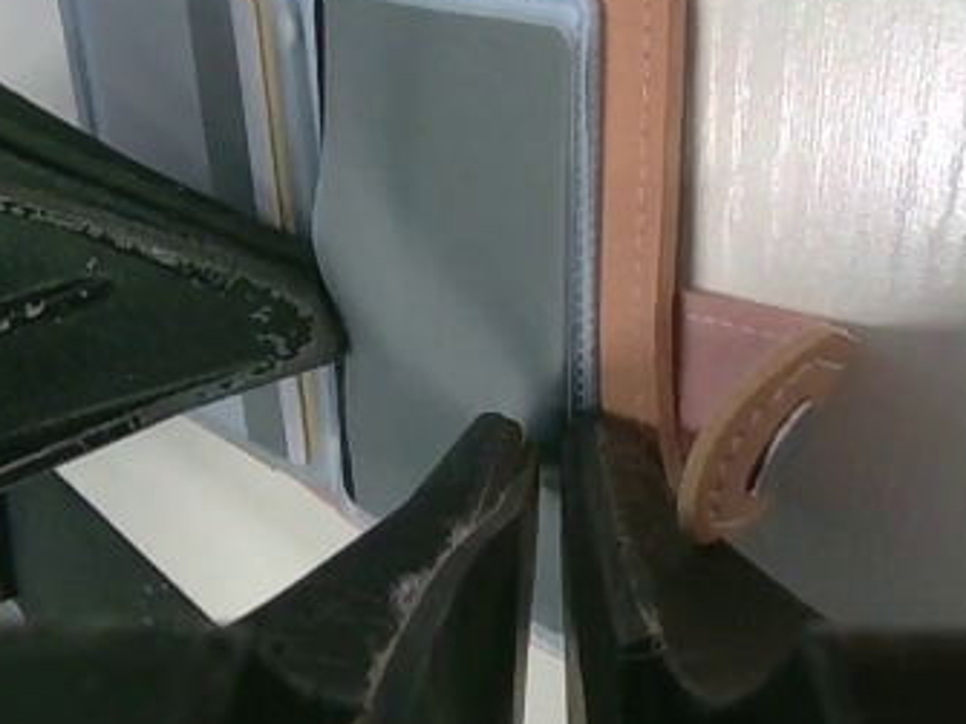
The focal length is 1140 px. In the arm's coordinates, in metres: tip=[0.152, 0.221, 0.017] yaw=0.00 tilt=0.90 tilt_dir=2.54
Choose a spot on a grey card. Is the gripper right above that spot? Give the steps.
Grey card: pixel (445, 108)
Going straight down, the gripper lands at: (593, 412)
Gap right in the image: about -0.024 m
Gap up in the image: about 0.038 m
Image right, in the arm's axes = (cos(yaw), sin(yaw)) = (cos(0.00), sin(0.00)) = (1.000, 0.000)
Image up, in the arm's axes = (-sin(yaw), cos(yaw)) = (0.000, 1.000)
Move = gap right * image right + gap up * image up = -0.024 * (1.000, 0.000) + 0.038 * (0.000, 1.000) = (-0.024, 0.038) m
Goal = tip + move = (0.152, 0.221) + (-0.024, 0.038) = (0.128, 0.259) m
Length of the move = sqrt((-0.024)^2 + 0.038^2) = 0.045 m
Lined up (within 0.02 m)? 0.045 >= 0.02, so no
